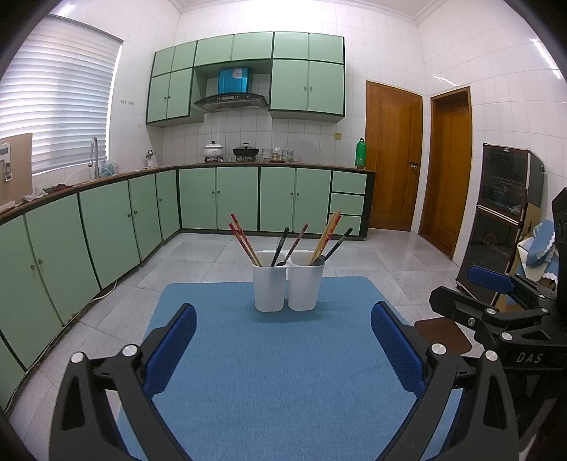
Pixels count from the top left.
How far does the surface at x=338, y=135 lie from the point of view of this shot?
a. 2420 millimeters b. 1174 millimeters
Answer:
a
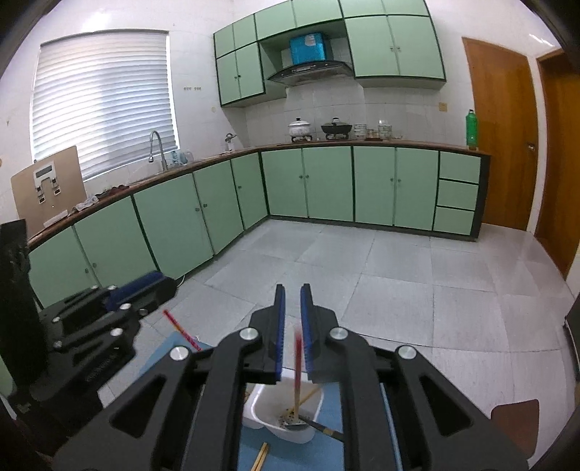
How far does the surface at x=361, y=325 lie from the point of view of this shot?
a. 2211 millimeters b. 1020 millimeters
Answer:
b
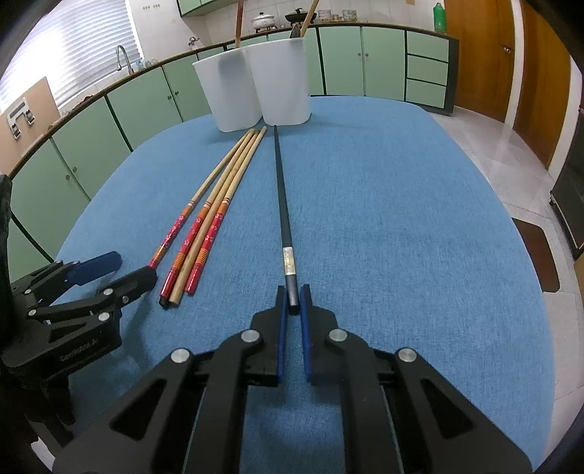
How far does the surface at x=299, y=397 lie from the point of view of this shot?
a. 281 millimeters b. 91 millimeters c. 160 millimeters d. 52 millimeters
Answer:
b
